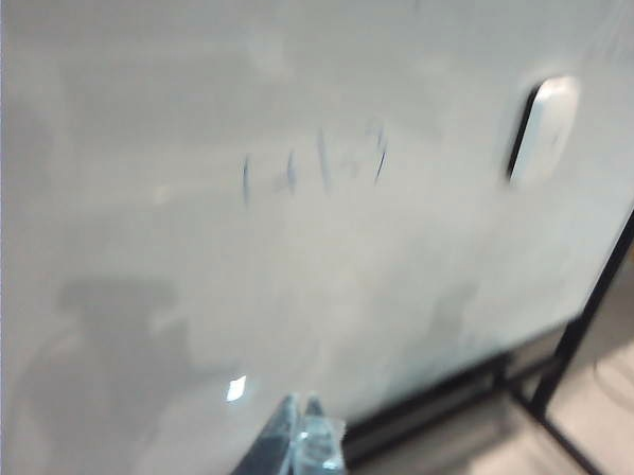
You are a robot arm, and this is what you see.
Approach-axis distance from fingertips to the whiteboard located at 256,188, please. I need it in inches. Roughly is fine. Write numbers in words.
Twelve inches.
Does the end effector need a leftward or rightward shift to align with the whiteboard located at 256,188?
Left.
